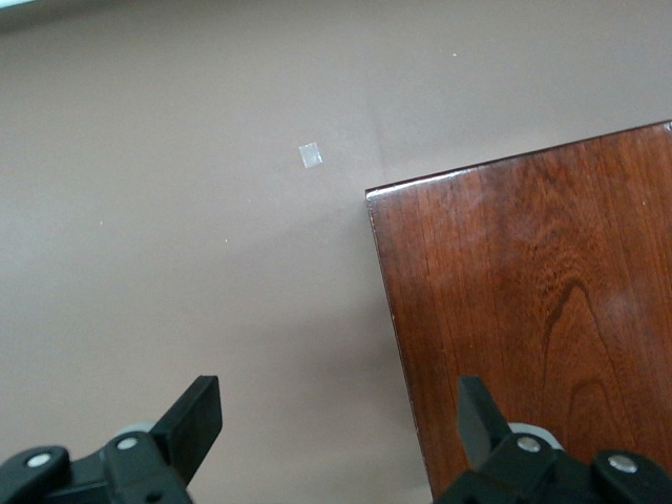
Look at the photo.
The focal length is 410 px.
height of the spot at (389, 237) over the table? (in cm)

0.0 centimetres

